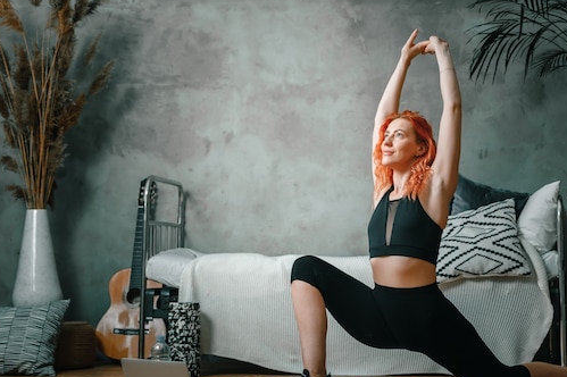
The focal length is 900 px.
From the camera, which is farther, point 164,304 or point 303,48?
point 303,48

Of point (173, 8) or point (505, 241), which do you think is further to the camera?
point (173, 8)

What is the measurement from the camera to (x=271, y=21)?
487 cm

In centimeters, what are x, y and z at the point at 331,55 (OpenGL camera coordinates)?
(26, 71, -483)

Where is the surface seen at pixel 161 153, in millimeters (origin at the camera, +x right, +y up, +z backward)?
(-651, 186, -4871)

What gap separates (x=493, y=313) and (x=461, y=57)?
158 cm

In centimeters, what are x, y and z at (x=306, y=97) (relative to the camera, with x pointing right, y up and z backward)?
(12, 49, -484)

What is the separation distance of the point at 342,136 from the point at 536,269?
141 cm

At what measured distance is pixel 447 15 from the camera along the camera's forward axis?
15.7ft

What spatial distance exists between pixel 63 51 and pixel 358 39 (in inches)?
60.3

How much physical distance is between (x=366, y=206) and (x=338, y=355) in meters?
1.14

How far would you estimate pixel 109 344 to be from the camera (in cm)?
449

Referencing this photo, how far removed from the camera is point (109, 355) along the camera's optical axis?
4.49 m

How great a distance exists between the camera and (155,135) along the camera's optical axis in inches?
192

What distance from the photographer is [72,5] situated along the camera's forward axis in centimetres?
495

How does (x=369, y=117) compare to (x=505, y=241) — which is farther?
(x=369, y=117)

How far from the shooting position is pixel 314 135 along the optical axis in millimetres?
4819

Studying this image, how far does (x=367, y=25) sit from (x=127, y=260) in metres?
1.78

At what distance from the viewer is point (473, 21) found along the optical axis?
4760mm

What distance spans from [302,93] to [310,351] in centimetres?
219

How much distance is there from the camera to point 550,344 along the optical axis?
393 centimetres
